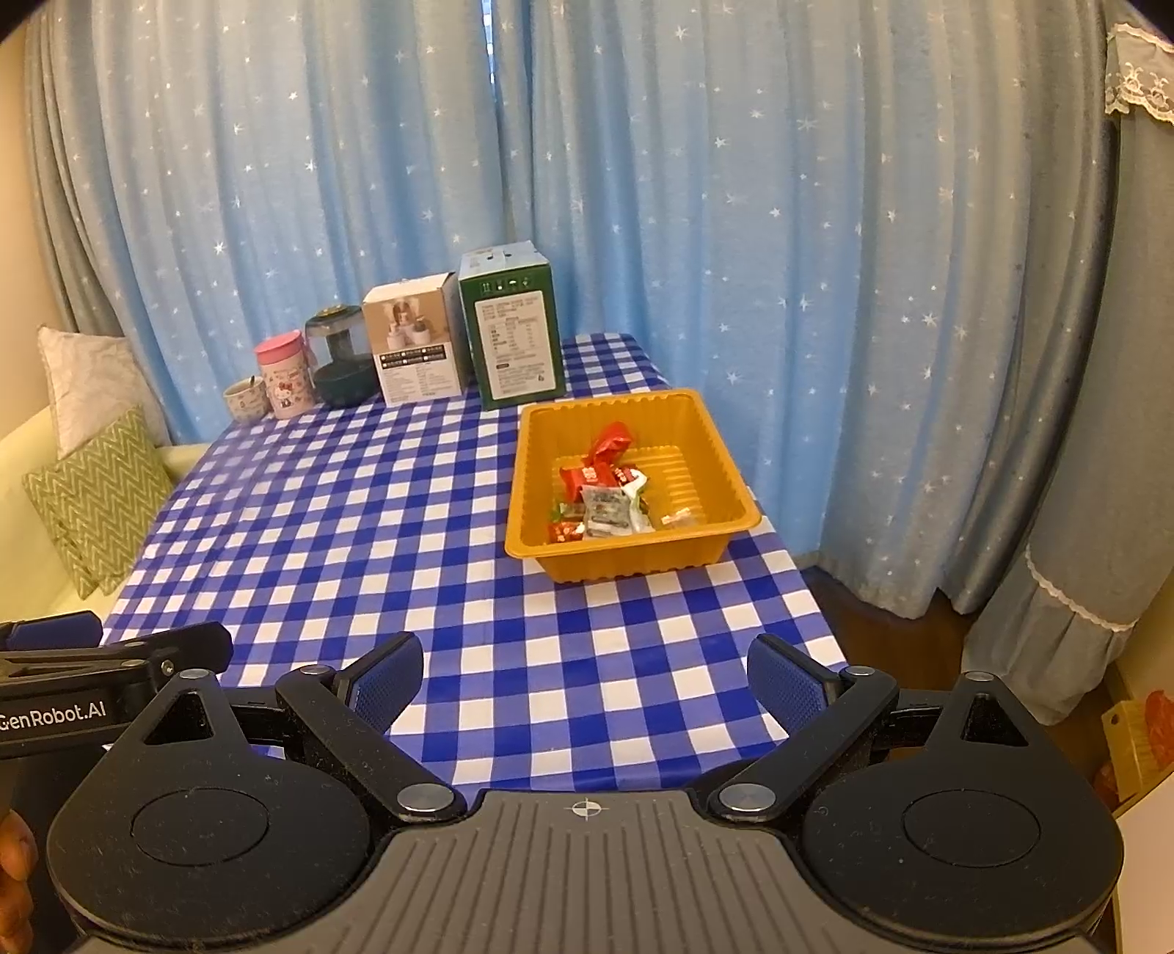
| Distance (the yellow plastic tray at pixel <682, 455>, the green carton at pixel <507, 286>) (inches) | 12.7 |
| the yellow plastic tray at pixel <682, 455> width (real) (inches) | 8.4 |
